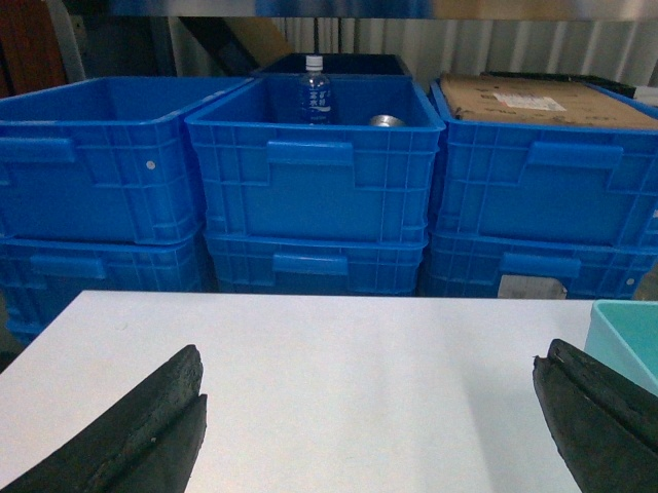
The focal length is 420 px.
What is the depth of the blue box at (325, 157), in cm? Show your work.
Actual size: about 29.6 cm
Endpoints: (199, 154), (433, 160)
Size in pixels = sqrt((433 - 199)^2 + (160 - 154)^2) = 234 px
Distance from the camera = focal length * actual size / size in pixels = 420 * 29.6 / 234 = 53.1 cm
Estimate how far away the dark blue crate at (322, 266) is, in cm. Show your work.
Actual size: about 29.6 cm
Endpoints: (214, 262), (416, 271)
Size in pixels = sqrt((416 - 214)^2 + (271 - 262)^2) = 202 px
Distance from the camera = focal length * actual size / size in pixels = 420 * 29.6 / 202 = 61.5 cm
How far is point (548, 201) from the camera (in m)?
0.561
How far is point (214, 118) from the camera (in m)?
0.576
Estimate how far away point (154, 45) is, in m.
1.092
